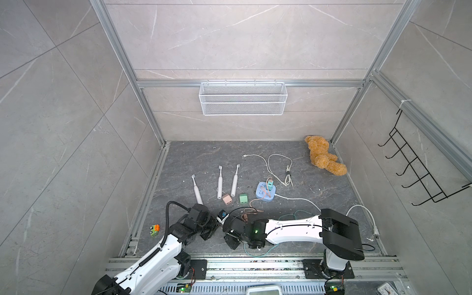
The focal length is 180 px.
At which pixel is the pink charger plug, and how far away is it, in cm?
(227, 199), 93.8 cm
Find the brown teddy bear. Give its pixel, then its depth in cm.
(318, 147), 108.4 cm
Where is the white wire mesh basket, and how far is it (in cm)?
(215, 95), 87.4 cm
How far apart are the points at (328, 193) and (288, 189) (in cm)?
22.1
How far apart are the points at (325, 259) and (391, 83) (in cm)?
80.7
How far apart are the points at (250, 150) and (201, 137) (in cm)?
35.3
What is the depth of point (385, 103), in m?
0.84
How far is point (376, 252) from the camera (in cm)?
80.3
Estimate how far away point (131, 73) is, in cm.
87.8
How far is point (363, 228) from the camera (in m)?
0.87
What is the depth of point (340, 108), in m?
1.07
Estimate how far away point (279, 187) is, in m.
1.01
